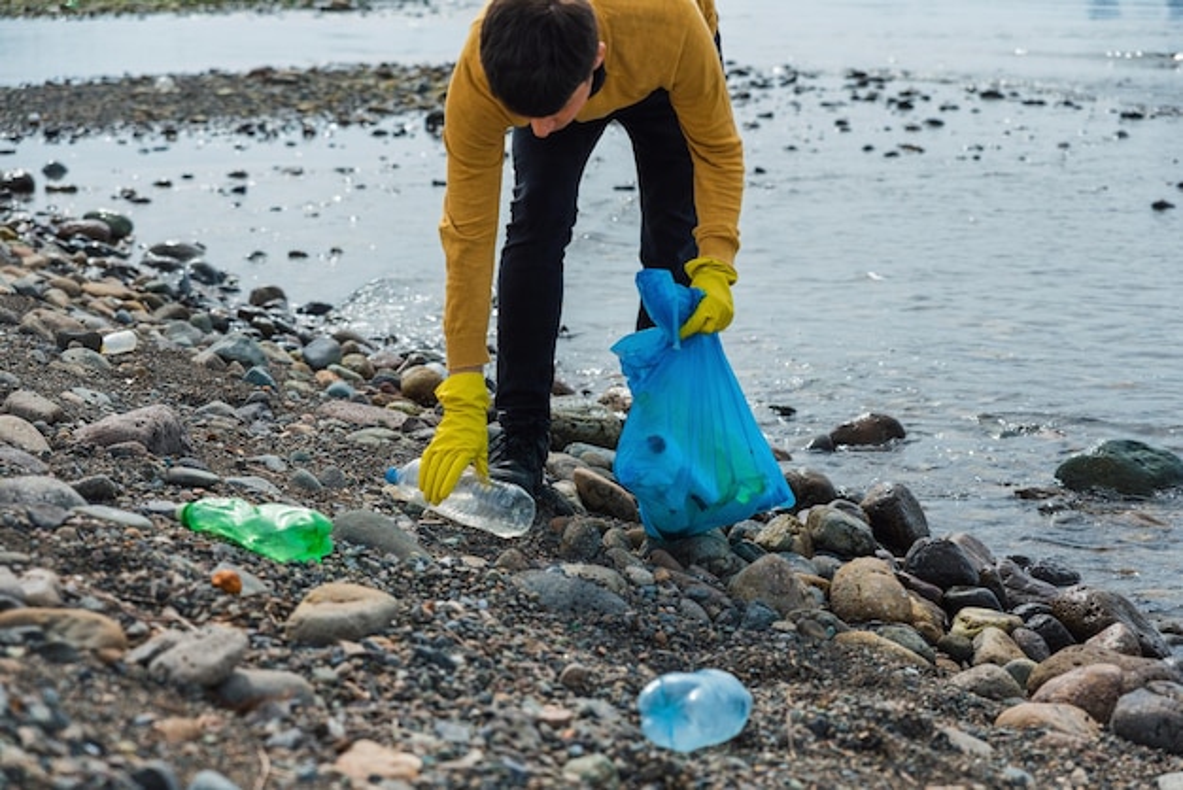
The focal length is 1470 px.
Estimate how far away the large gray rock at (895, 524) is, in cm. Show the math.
Edge pixels: (875, 485), (911, 547)
Actual size ≈ 25.1 cm
Size in pixels = √((911 - 875)² + (547 - 485)²) = 72 px
Distance from the camera = focal length × actual size / size in pixels = 1470 × 25.1 / 72 = 512.5 cm
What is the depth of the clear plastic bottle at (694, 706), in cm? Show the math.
Edge pixels: (637, 706), (752, 706)
Actual size ≈ 22.7 cm
Size in pixels = 752 - 637 = 115 px
Distance from the camera = focal length × actual size / size in pixels = 1470 × 22.7 / 115 = 290.2 cm
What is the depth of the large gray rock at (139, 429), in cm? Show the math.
Edge pixels: (73, 433), (185, 433)
Actual size ≈ 31.9 cm
Size in pixels = 185 - 73 = 112 px
Distance from the camera = focal length × actual size / size in pixels = 1470 × 31.9 / 112 = 418.7 cm
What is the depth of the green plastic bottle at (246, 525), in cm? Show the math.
Edge pixels: (179, 519), (333, 540)
Actual size ≈ 37.2 cm
Size in pixels = √((333 - 179)² + (540 - 519)²) = 155 px
Distance from the camera = focal length × actual size / size in pixels = 1470 × 37.2 / 155 = 352.8 cm
